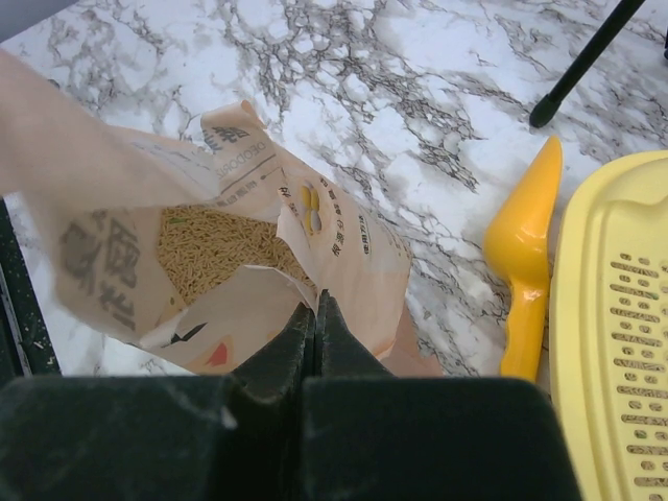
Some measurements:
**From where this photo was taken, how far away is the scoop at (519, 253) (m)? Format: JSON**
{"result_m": 0.274}

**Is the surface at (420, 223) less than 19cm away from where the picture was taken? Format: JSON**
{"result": false}

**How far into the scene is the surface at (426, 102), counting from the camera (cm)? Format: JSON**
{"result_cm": 39.8}

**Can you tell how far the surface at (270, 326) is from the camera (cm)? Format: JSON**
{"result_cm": 17.2}

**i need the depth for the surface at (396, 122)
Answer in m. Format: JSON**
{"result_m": 0.394}

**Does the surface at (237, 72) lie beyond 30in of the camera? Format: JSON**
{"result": false}

